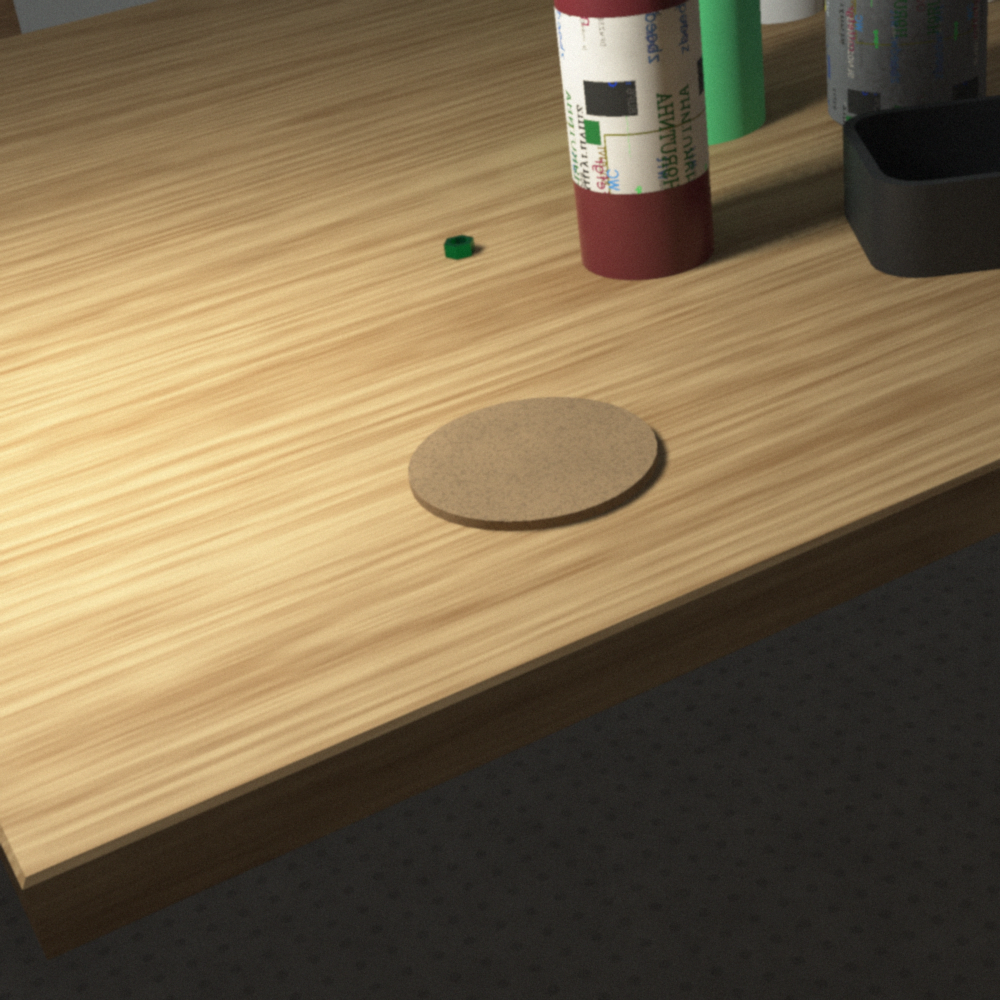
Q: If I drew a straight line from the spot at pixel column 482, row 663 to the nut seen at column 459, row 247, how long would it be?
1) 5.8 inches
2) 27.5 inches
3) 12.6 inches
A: 3
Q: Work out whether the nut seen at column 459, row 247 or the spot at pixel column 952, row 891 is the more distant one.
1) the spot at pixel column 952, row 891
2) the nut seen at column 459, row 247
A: 1
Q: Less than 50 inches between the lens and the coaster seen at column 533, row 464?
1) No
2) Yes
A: 2
